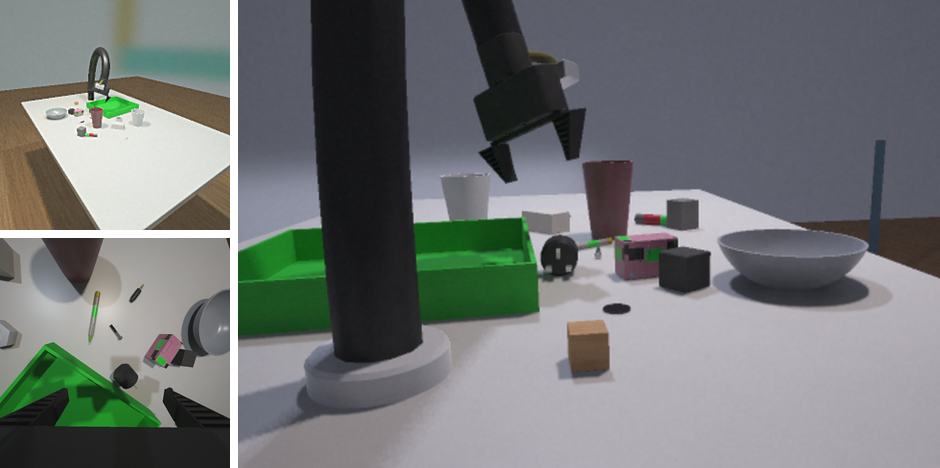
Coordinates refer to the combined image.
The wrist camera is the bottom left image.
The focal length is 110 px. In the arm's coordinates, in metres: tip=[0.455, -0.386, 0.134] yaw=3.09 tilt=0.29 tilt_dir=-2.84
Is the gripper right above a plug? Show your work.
Plug: pixel (125, 376)
Spot straight below the gripper: (101, 364)
Error right in the image ~ 0.039 m
Error up in the image ~ -0.013 m
Image right, in the arm's axes = (cos(yaw), sin(yaw)) = (cos(3.09), sin(3.09)) = (-0.999, 0.052)
Image up, in the arm's axes = (-sin(yaw), cos(yaw)) = (-0.052, -0.999)
Move = error right * image right + error up * image up = 0.039 * (-0.999, 0.052) + (-0.013) * (-0.052, -0.999) = (-0.038, 0.015) m
Target = tip + move = (0.455, -0.386) + (-0.038, 0.015) = (0.417, -0.371) m
Distance to move = sqrt((-0.038)**2 + 0.015**2) = 0.041 m
Lined up (within 0.02 m)? 0.041 >= 0.02, so no
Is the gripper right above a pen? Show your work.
Pen: pixel (94, 315)
Spot straight below the gripper: (101, 364)
Error right in the image ~ -0.012 m
Error up in the image ~ 0.098 m
Image right, in the arm's axes = (cos(yaw), sin(yaw)) = (cos(3.09), sin(3.09)) = (-0.999, 0.052)
Image up, in the arm's axes = (-sin(yaw), cos(yaw)) = (-0.052, -0.999)
Move = error right * image right + error up * image up = -0.012 * (-0.999, 0.052) + 0.098 * (-0.052, -0.999) = (0.007, -0.099) m
Target = tip + move = (0.455, -0.386) + (0.007, -0.099) = (0.462, -0.485) m
Distance to move = sqrt(0.007**2 + (-0.099)**2) = 0.099 m
Lined up (within 0.02 m)? 0.099 >= 0.02, so no
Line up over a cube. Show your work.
Cube: pixel (185, 358)
Spot straight below the gripper: (101, 364)
Error right in the image ~ 0.177 m
Error up in the image ~ 0.012 m
Image right, in the arm's axes = (cos(yaw), sin(yaw)) = (cos(3.09), sin(3.09)) = (-0.999, 0.052)
Image up, in the arm's axes = (-sin(yaw), cos(yaw)) = (-0.052, -0.999)
Move = error right * image right + error up * image up = 0.177 * (-0.999, 0.052) + 0.012 * (-0.052, -0.999) = (-0.177, -0.003) m
Target = tip + move = (0.455, -0.386) + (-0.177, -0.003) = (0.278, -0.389) m
Distance to move = sqrt((-0.177)**2 + (-0.003)**2) = 0.177 m
Lined up to begin with (within 0.02 m)? 0.177 >= 0.02, so no
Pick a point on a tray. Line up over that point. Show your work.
Tray: pixel (81, 393)
Spot straight below the gripper: (101, 364)
Error right in the image ~ -0.043 m
Error up in the image ~ -0.056 m
Image right, in the arm's axes = (cos(yaw), sin(yaw)) = (cos(3.09), sin(3.09)) = (-0.999, 0.052)
Image up, in the arm's axes = (-sin(yaw), cos(yaw)) = (-0.052, -0.999)
Move = error right * image right + error up * image up = -0.043 * (-0.999, 0.052) + (-0.056) * (-0.052, -0.999) = (0.046, 0.054) m
Target = tip + move = (0.455, -0.386) + (0.046, 0.054) = (0.501, -0.332) m
Distance to move = sqrt(0.046**2 + 0.054**2) = 0.071 m
Lined up to begin with (within 0.02 m)? 0.071 >= 0.02, so no
